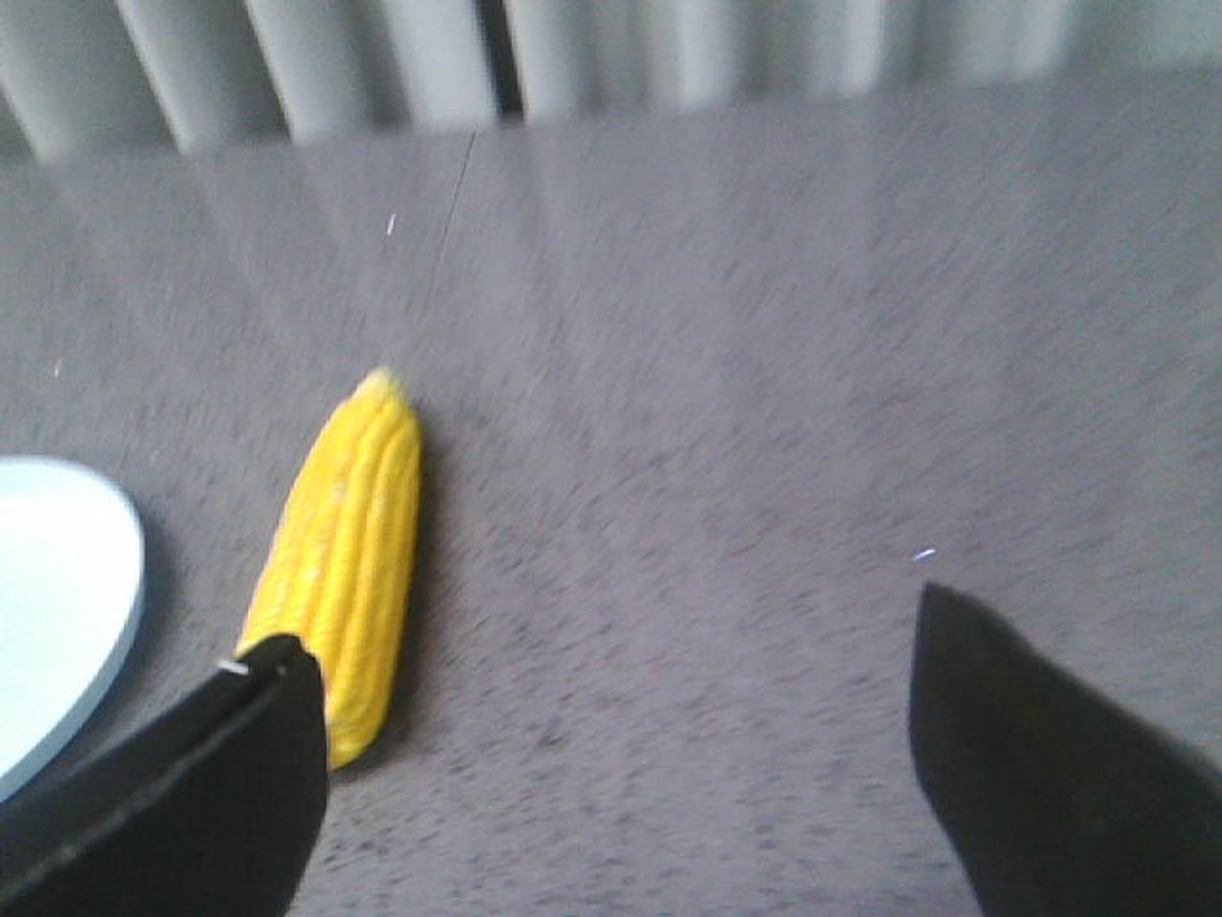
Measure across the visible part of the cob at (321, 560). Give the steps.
Actual span ≈ 4.7 cm
Opposite edges: (272, 551), (409, 578)
Span in pixels = √((409 - 272)² + (578 - 551)²) = 140 px
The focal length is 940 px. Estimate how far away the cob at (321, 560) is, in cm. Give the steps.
Depth = focal length · actual span / span in pixels = 940 · 4.7 / 140 = 31.6 cm
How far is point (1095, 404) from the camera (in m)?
0.399
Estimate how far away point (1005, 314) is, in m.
0.449
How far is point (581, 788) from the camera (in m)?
0.298
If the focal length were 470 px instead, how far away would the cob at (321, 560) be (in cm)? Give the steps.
Depth = focal length · actual span / span in pixels = 470 · 4.7 / 140 = 15.8 cm
